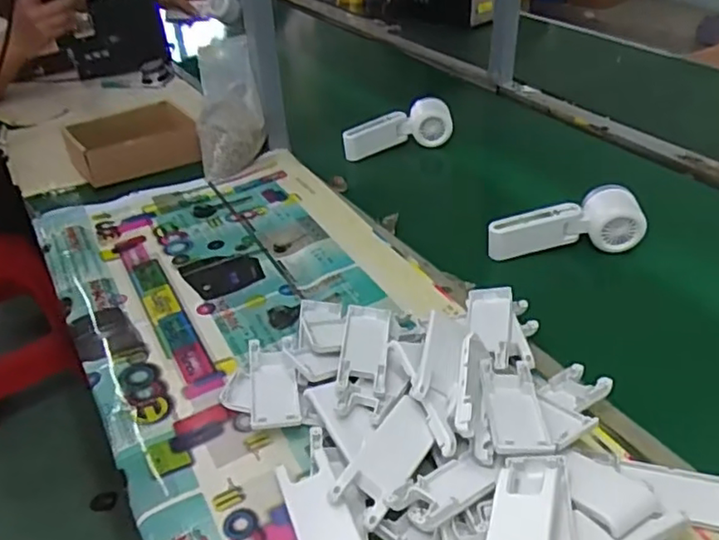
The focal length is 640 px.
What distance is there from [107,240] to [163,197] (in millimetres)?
107

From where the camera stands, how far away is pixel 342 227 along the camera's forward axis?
0.74 meters

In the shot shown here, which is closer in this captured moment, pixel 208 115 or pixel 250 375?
pixel 250 375

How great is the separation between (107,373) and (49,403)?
97.9cm

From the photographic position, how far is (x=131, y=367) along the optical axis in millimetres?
574

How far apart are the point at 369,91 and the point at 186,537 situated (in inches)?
43.91

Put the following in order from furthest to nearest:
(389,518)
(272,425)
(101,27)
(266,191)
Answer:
(101,27)
(266,191)
(272,425)
(389,518)

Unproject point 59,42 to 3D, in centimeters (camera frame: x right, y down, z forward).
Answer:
(-53.7, -40.6, 114.4)

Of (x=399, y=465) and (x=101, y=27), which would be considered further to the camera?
(x=101, y=27)

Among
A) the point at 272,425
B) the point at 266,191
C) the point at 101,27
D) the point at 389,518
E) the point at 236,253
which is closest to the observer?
the point at 389,518

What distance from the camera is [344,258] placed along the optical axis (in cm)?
69.4

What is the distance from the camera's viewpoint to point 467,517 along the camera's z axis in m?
0.41

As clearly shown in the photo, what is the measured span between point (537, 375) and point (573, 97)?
2.187 feet

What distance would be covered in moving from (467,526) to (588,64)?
3.193 ft

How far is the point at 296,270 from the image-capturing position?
0.69 meters

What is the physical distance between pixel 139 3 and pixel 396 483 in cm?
110.3

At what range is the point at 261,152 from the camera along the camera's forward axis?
88.8 centimetres

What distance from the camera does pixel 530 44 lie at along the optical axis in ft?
4.16

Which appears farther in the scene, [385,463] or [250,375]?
[250,375]

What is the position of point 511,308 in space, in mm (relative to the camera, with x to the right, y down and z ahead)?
(136, 34, 570)

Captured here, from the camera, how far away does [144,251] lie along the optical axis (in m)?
0.73

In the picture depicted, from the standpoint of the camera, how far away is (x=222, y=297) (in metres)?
0.66

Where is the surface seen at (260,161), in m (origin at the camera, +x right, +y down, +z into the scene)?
(-0.137, -0.150, 0.885)
